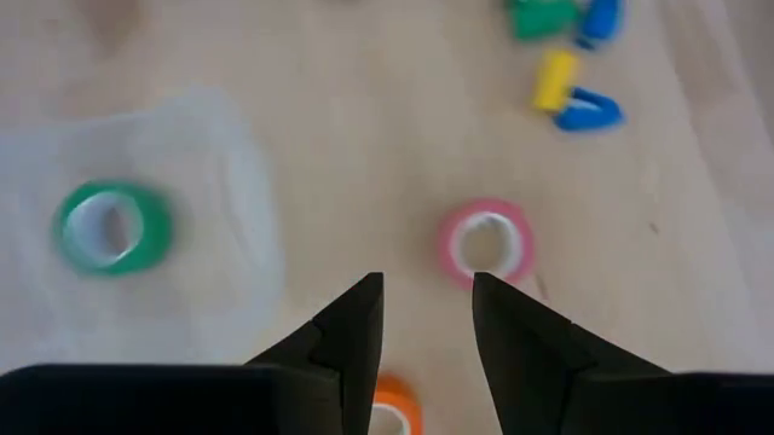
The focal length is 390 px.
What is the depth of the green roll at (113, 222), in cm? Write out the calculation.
Real span ~ 6.2 cm
Edge pixels: (113, 180), (113, 274)
Span in pixels = 274 - 180 = 94 px
Distance from the camera = focal length * real span / span in pixels = 390 * 6.2 / 94 = 25.7 cm
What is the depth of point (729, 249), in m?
0.276
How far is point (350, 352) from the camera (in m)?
0.063
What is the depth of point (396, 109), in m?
0.271
